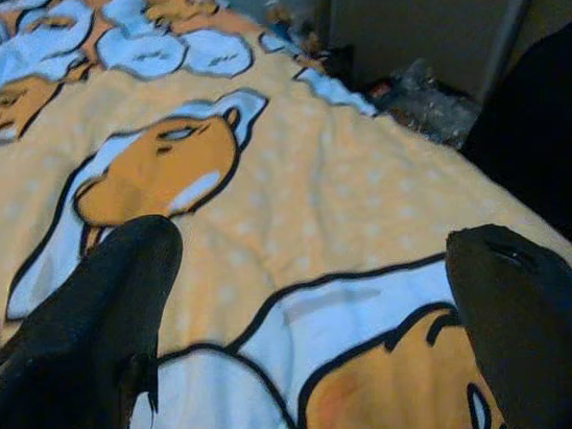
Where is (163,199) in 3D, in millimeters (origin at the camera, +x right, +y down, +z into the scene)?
(-83, -10, 287)

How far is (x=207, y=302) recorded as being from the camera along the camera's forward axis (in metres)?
0.232

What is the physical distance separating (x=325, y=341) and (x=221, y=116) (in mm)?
220

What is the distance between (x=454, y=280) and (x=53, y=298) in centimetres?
8.4

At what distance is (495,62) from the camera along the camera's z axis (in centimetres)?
106.0

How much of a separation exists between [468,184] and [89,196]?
26.7 cm

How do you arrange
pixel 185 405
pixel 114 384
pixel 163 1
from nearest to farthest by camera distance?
pixel 114 384 < pixel 185 405 < pixel 163 1

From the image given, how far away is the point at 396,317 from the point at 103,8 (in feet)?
1.931

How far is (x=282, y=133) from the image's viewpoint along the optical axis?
34.4cm

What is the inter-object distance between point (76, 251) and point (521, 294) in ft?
0.813

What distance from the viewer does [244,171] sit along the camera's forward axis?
0.309 metres

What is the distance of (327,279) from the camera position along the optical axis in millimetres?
247

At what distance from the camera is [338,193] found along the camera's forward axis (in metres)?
0.296

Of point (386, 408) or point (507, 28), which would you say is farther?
point (507, 28)

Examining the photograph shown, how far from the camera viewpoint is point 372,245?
0.864 ft

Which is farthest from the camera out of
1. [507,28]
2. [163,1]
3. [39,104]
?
[507,28]

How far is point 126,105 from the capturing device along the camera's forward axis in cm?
38.6

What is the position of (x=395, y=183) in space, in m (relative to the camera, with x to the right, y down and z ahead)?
(0.078, -0.022, 0.302)

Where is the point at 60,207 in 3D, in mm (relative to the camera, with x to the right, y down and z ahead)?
(-155, -5, 287)

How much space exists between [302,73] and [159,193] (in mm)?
214

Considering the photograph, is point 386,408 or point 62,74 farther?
point 62,74

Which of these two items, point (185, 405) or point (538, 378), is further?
point (185, 405)

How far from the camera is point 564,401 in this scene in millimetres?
67
